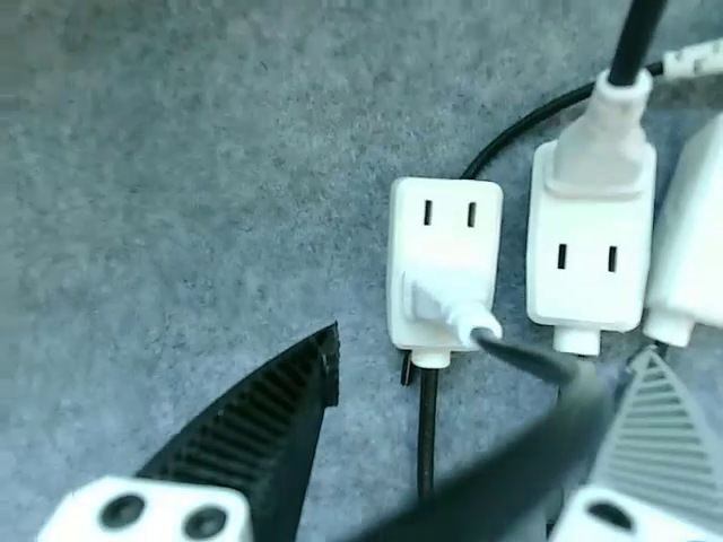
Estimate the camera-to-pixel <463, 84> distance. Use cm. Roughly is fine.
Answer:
16 centimeters
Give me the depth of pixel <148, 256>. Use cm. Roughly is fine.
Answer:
19 centimeters
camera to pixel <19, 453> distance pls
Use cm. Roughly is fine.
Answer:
22 centimeters
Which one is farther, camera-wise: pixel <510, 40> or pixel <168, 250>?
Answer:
pixel <168, 250>
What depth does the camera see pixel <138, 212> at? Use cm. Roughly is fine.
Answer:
19 centimeters
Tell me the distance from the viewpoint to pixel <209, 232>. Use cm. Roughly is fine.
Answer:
19 centimeters
